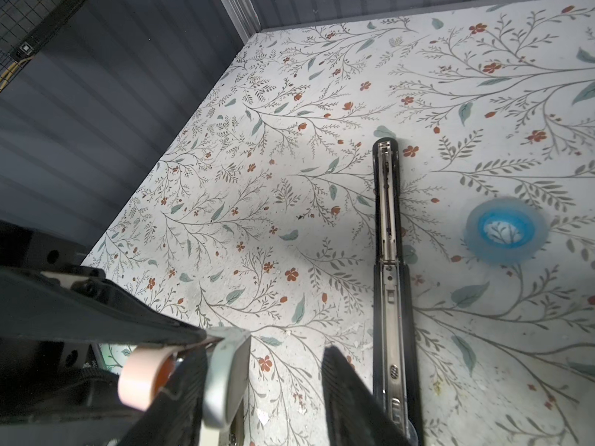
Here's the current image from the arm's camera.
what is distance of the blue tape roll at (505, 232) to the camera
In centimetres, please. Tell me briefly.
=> From where the picture was taken, the blue tape roll at (505, 232) is about 24.4cm away.
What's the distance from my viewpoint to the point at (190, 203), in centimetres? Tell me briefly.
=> Relative to the camera, the point at (190, 203) sits at a depth of 44.5cm.
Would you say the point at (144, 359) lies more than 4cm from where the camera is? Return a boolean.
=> true
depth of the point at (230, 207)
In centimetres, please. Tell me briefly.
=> Measured from the camera, the point at (230, 207) is 40.0cm away.
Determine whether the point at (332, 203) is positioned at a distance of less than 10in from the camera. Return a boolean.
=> false
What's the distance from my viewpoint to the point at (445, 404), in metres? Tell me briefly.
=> The z-distance from the camera to the point at (445, 404) is 0.217m.
